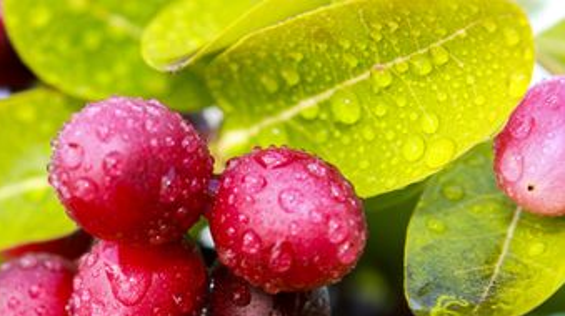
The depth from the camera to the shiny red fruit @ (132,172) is 0.210 m.
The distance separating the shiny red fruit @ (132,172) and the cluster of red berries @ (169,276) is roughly 0.017 m.
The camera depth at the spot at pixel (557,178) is 0.223 m.
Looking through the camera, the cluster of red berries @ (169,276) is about 0.222 m away.
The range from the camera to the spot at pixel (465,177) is 0.238 m.
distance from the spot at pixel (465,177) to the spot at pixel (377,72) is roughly 0.021 m
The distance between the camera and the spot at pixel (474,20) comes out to 0.222 m.
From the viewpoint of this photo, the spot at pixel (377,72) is 0.226 m away.
